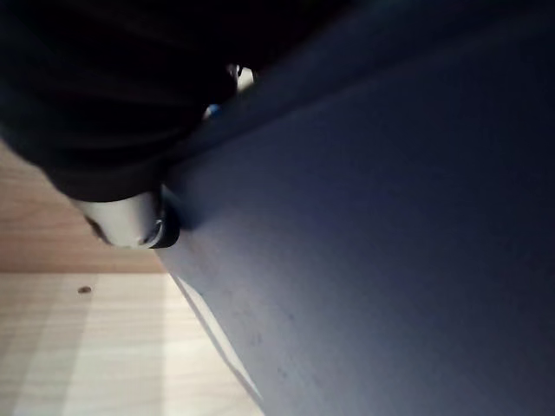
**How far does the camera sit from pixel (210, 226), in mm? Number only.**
88

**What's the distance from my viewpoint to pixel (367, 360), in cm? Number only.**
6.5

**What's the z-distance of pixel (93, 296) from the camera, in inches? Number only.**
12.3

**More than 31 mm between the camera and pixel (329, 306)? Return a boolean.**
true

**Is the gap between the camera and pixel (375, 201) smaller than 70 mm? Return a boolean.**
true

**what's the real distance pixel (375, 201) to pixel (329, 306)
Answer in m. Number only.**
0.032

